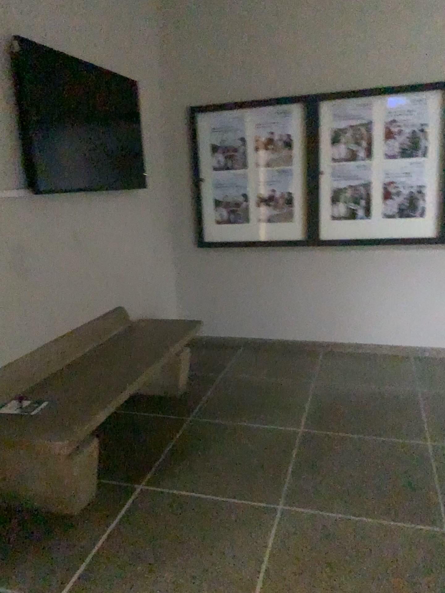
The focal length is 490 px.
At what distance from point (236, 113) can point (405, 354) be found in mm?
2323

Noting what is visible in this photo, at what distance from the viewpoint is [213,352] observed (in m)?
4.14

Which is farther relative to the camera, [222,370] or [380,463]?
[222,370]

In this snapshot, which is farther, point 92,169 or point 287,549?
point 92,169

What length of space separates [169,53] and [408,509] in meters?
3.56

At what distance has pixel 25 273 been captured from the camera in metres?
2.49

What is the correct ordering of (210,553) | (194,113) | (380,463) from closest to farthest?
1. (210,553)
2. (380,463)
3. (194,113)

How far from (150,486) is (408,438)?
1.40 m

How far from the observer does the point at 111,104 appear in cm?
307

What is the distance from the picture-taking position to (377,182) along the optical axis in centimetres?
369

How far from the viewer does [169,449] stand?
2.67 metres

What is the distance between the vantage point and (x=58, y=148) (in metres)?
2.59

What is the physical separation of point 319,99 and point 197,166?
1104 millimetres

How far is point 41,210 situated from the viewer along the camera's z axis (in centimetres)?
260

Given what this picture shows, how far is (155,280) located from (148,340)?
96 centimetres

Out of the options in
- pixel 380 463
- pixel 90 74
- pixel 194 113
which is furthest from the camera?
pixel 194 113

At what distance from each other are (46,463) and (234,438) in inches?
40.6

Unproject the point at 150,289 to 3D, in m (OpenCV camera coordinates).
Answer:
(-0.56, 0.00, 3.90)

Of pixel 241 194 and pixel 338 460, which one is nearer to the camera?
pixel 338 460

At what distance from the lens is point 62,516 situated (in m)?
2.18

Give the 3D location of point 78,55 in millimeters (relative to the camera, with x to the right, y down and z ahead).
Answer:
(-829, -1363, 2863)

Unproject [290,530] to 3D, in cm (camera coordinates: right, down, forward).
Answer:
(28, 99, 202)

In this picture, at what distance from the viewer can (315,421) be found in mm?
2914
